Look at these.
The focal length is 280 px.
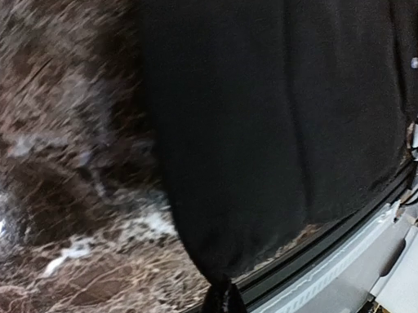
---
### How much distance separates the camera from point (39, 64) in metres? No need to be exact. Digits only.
0.08

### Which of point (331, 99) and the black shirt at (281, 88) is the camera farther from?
point (331, 99)

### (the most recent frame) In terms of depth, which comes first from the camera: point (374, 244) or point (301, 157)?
point (301, 157)

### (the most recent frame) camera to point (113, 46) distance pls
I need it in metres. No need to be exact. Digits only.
0.09

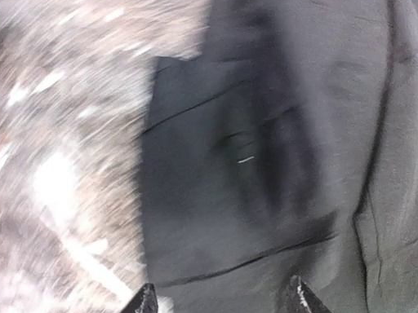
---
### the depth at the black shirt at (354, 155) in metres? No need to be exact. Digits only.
0.21

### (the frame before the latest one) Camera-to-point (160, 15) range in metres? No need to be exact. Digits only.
0.09

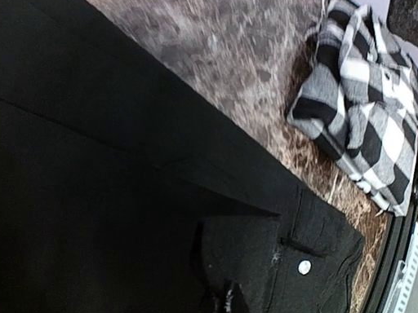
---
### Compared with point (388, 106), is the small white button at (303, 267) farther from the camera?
no

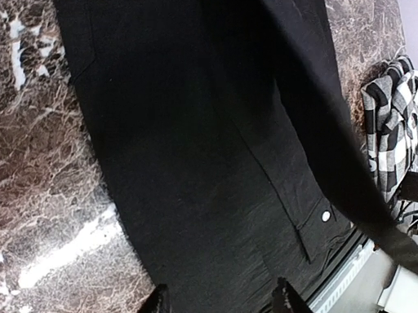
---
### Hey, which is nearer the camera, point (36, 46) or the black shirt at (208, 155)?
point (36, 46)

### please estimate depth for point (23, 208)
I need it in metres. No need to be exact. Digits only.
0.13

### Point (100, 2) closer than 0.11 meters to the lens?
no

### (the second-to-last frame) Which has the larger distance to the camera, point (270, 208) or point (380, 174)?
point (380, 174)

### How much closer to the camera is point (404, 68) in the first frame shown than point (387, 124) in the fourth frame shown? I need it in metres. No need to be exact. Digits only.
0.12

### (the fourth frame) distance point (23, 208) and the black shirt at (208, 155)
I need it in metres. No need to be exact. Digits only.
0.13

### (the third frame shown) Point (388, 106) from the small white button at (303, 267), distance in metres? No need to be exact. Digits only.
0.20

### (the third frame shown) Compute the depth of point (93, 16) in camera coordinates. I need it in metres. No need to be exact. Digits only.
0.18

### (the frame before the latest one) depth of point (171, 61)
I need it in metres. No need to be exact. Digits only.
0.21

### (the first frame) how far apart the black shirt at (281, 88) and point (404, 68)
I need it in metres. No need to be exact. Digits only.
0.17

